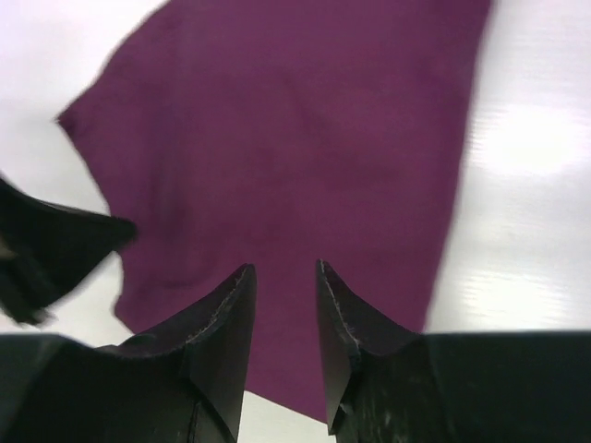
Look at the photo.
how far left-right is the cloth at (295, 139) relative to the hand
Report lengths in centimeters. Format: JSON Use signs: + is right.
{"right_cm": 0.5}
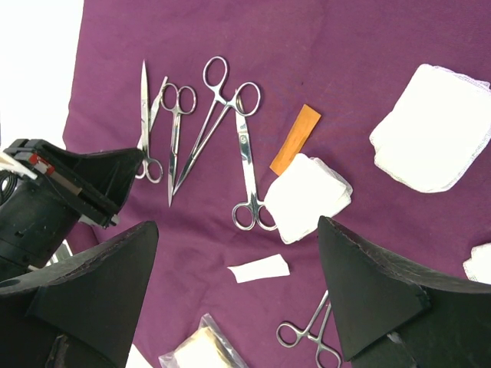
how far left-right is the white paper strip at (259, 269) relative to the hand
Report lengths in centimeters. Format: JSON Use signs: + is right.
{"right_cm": 1.8}
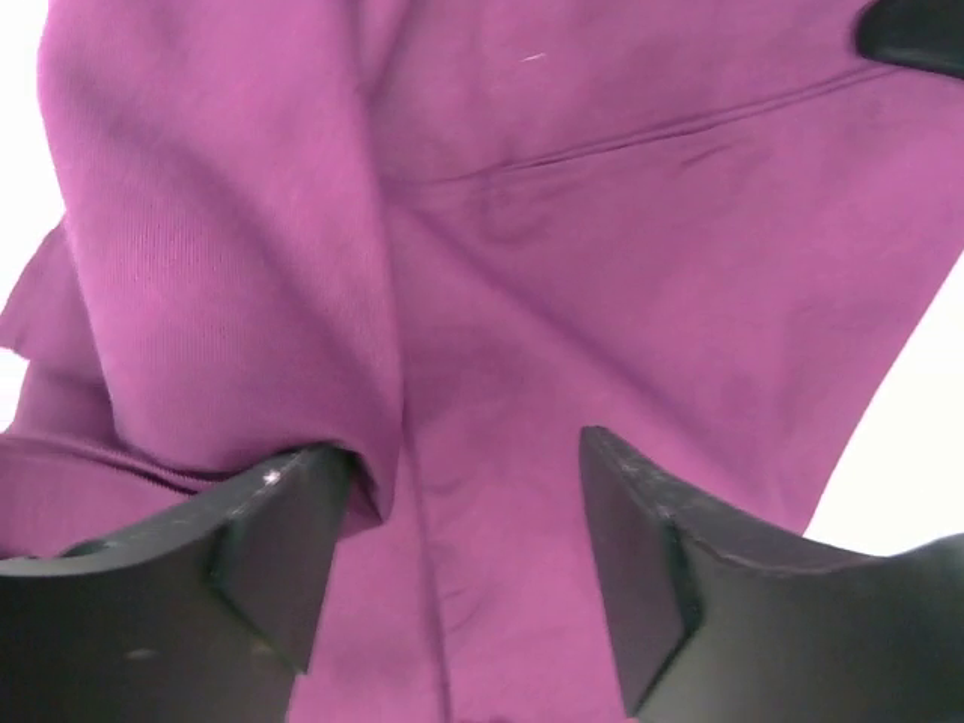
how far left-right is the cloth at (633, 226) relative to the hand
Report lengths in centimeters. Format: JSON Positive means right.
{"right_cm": 6.7}
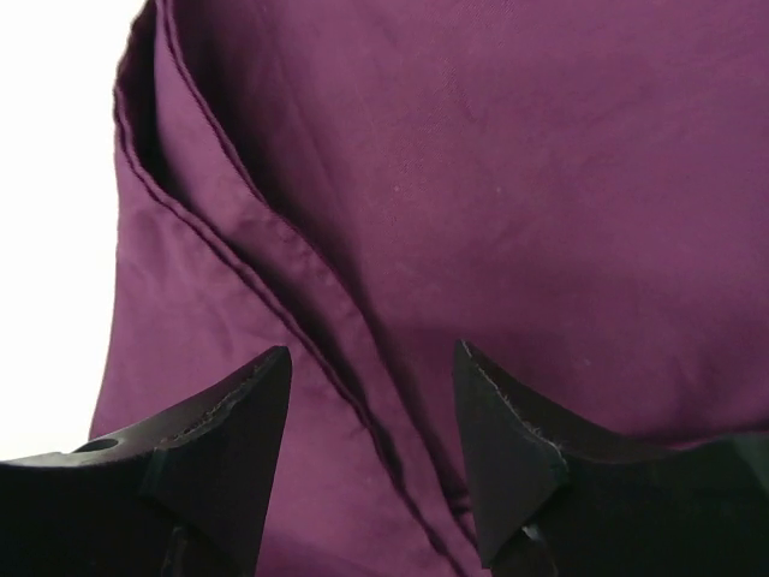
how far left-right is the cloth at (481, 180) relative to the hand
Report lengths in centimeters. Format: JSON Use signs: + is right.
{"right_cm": 3.5}
